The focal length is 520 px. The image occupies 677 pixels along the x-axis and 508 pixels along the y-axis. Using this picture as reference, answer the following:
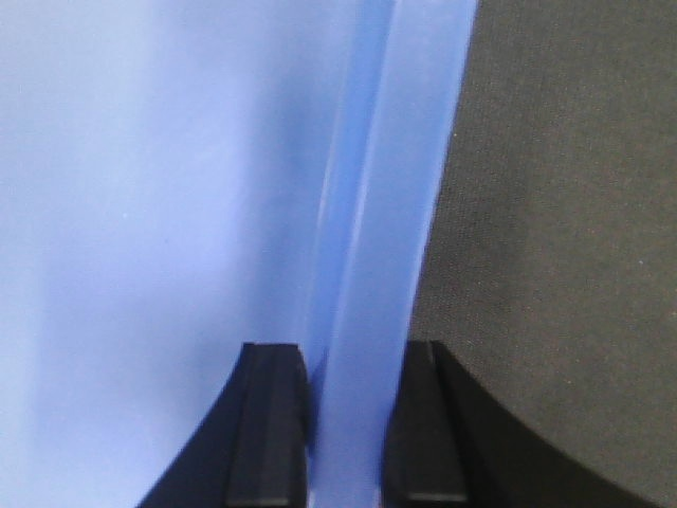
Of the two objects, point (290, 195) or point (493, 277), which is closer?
point (290, 195)

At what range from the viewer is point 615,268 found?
0.874 ft

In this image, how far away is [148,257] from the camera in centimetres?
16.6

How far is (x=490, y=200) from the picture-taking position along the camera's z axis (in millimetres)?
242

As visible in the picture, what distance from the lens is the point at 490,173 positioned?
0.237m

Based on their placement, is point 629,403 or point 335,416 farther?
point 629,403

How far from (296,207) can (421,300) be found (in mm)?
68

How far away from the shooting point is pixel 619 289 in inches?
10.52

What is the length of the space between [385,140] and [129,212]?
10.4 centimetres

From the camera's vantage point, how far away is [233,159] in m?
0.167

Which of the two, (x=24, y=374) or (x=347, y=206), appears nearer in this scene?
(x=347, y=206)

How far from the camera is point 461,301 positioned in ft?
0.777

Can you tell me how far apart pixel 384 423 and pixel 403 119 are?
0.053 m

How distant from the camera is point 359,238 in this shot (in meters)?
0.094

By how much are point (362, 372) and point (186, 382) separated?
100 mm

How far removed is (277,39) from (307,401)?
0.115 m

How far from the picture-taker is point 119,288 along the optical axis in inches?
6.57

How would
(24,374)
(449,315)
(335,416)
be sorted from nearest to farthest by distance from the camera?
(335,416) → (24,374) → (449,315)

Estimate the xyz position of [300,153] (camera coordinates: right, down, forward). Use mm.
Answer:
(-12, -27, 169)

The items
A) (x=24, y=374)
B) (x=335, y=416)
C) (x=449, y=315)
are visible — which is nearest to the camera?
(x=335, y=416)

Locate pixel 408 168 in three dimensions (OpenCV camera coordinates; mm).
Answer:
(12, -12, 92)

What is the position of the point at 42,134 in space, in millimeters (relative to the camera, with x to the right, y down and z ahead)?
(-88, -30, 157)

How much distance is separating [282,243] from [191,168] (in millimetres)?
37
